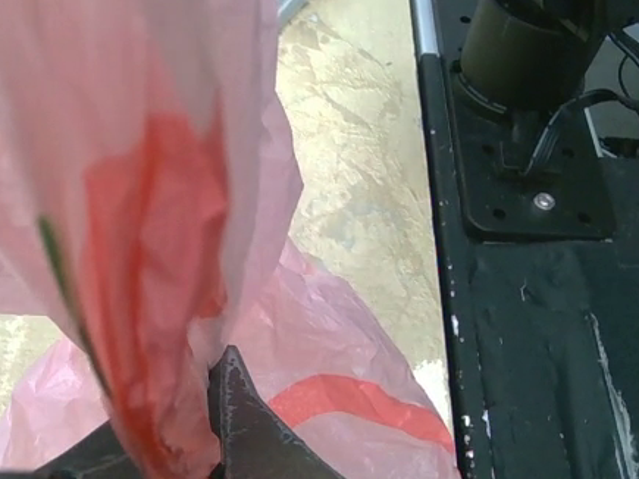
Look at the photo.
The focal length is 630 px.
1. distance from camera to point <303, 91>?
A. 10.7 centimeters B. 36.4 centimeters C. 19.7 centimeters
B
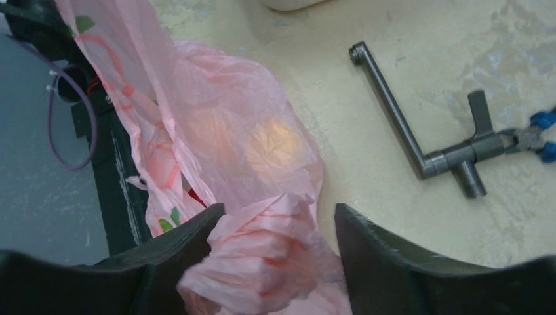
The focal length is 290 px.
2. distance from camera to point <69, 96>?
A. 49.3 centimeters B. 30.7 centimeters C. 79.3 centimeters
A
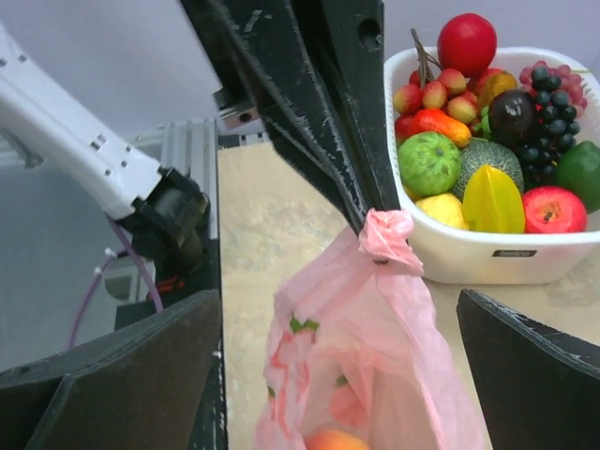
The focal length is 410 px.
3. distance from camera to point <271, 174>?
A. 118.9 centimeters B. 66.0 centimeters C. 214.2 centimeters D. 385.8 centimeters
B
